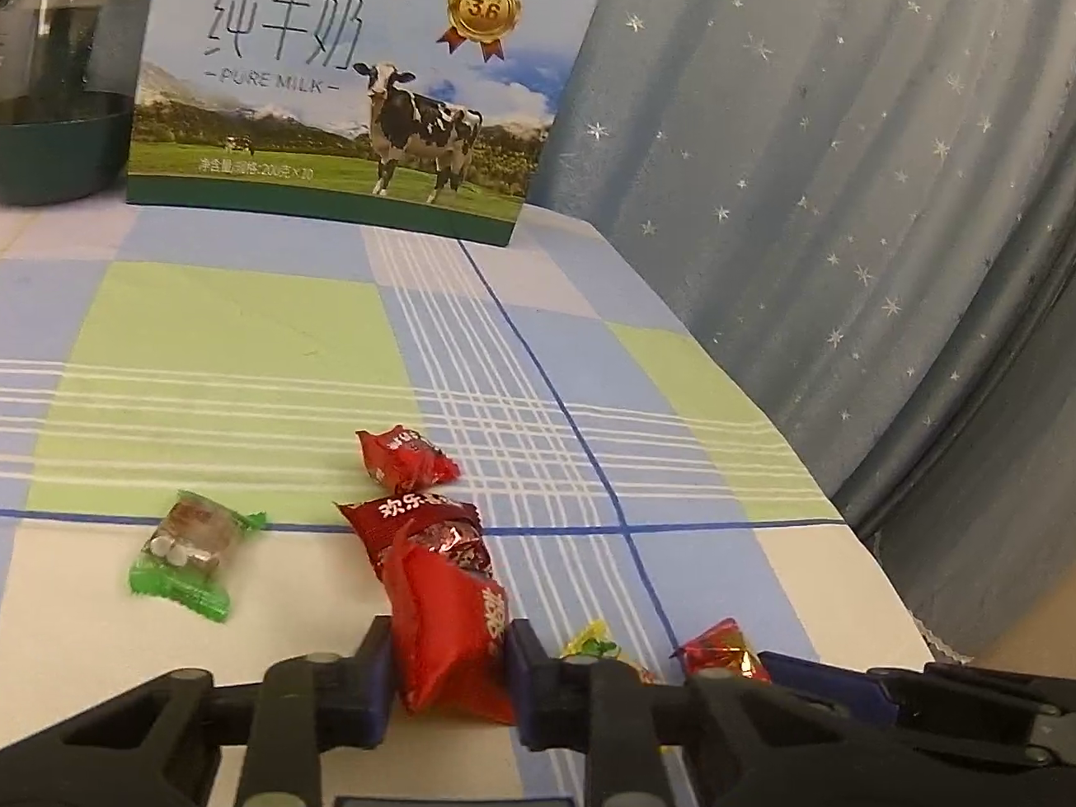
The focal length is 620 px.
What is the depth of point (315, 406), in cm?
23.8
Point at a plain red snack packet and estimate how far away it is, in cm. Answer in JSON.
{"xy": [399, 457], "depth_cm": 20.7}
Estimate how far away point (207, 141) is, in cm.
31.9
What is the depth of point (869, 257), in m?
0.75
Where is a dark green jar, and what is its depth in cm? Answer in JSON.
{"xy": [60, 41], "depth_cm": 24.1}
